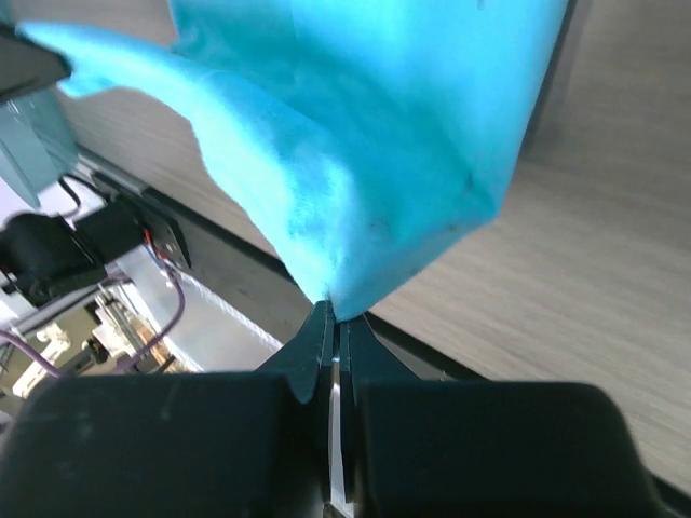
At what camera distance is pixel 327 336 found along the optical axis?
106 mm

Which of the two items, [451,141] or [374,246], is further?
[451,141]

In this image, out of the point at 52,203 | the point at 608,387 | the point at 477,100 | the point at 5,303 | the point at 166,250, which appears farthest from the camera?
the point at 52,203

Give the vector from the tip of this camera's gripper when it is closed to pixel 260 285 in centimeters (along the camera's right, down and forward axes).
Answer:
(-7.4, 0.6, 22.6)

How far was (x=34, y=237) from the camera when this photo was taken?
41.7 cm

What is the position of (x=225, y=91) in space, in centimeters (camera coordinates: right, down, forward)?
(-4.4, -6.0, 15.0)

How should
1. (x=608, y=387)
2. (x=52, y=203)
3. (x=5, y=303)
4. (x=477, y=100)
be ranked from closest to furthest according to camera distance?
(x=477, y=100), (x=608, y=387), (x=5, y=303), (x=52, y=203)

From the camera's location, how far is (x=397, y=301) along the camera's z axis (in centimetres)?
25.1

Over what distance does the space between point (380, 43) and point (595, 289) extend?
12.2 centimetres

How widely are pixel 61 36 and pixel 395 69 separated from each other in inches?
5.77

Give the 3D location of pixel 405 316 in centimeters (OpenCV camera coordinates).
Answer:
(3.5, 3.5, 25.4)

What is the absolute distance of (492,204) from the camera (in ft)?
0.50

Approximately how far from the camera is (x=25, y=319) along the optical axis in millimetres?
723

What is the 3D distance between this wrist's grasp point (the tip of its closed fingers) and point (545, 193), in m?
0.08

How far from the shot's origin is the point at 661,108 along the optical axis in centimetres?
11.4

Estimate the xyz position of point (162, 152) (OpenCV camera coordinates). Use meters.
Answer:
(-0.160, -0.092, 0.364)

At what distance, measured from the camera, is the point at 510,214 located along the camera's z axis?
0.17 meters

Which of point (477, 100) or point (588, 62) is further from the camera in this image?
point (477, 100)

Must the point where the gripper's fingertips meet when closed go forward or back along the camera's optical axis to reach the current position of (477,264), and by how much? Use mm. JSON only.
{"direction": "forward", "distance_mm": 42}

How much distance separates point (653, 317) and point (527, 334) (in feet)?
0.18

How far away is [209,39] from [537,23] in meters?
0.17

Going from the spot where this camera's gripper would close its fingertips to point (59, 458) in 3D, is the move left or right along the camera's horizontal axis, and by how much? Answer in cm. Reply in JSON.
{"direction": "left", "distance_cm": 1.8}

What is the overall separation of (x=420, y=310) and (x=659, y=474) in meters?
0.13

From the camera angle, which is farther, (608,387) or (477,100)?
(608,387)

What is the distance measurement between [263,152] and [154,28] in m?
0.19

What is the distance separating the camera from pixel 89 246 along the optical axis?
45.1cm

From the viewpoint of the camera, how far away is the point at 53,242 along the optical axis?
16.72 inches
